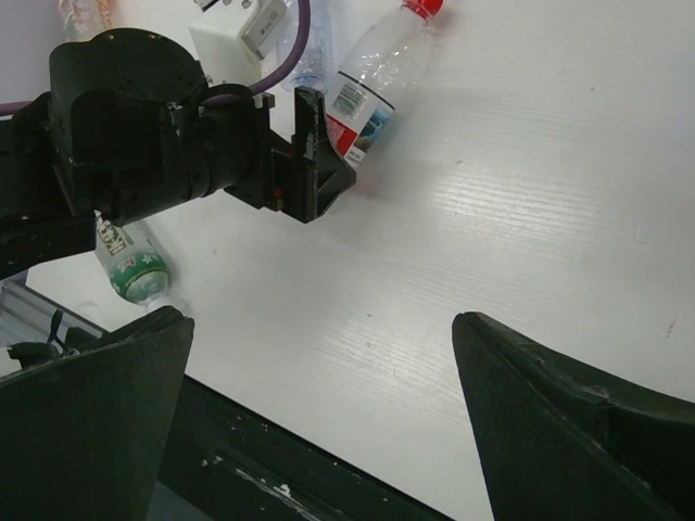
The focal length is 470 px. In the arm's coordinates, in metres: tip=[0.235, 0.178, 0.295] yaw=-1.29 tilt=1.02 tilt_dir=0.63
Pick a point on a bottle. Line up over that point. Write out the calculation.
Bottle: pixel (383, 65)
Where the gripper would land: (490, 296)
Offset right in the image ≈ -0.087 m
Offset up in the image ≈ 0.212 m
Image right, in the arm's axes = (cos(yaw), sin(yaw)) = (cos(-1.29), sin(-1.29)) = (0.277, -0.961)
Image up, in the arm's axes = (-sin(yaw), cos(yaw)) = (0.961, 0.277)
Move = offset right * image right + offset up * image up = -0.087 * (0.277, -0.961) + 0.212 * (0.961, 0.277) = (0.180, 0.142) m
Goal = tip + move = (0.235, 0.178) + (0.180, 0.142) = (0.415, 0.320) m
Distance to move = sqrt(0.180^2 + 0.142^2) = 0.229 m
Lined up already (within 0.02 m)? 0.229 >= 0.02, so no
